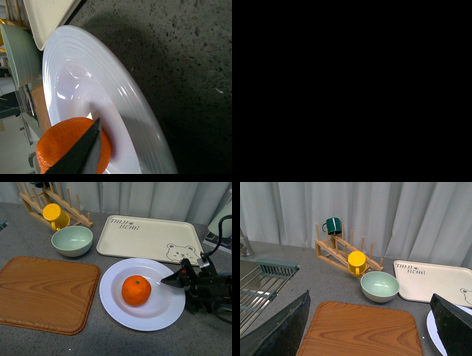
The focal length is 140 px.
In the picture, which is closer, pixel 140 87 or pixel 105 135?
pixel 140 87

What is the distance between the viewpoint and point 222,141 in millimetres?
72

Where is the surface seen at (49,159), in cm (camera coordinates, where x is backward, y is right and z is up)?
(-11.8, -5.5, -5.8)

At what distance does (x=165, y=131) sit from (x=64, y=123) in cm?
9.8

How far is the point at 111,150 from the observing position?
14.7cm

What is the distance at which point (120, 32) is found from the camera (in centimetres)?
10.6

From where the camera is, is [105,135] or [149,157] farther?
[105,135]

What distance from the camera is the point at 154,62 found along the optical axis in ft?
0.293

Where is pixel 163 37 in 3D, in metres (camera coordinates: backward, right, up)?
(-0.081, 0.027, 0.029)

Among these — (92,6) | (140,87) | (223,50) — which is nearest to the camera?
(223,50)

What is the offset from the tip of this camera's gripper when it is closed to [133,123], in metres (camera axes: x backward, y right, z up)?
(0.034, 0.000, 0.006)

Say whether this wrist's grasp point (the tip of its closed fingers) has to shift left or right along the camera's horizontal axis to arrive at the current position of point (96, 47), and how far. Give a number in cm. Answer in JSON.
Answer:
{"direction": "left", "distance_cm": 1.8}

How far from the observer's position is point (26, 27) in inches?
14.35

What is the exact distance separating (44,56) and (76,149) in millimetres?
128

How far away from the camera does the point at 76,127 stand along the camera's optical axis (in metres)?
0.139

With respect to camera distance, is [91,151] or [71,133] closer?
[91,151]

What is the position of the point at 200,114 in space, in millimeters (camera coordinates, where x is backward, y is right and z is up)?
(-76, 45, -13)

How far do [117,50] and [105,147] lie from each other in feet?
0.300

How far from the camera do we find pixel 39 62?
29.9 cm

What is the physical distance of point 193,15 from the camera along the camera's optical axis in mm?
66

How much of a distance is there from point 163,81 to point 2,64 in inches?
37.85

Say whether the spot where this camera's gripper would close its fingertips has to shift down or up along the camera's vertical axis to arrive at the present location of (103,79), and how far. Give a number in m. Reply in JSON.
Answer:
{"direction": "up", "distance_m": 0.028}

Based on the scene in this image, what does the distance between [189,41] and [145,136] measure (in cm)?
5.1

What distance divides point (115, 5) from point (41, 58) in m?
0.255

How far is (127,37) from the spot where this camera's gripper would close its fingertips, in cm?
5.9

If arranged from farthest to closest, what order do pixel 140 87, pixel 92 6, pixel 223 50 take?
pixel 92 6 > pixel 140 87 > pixel 223 50

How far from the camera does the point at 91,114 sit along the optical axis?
17.1 cm
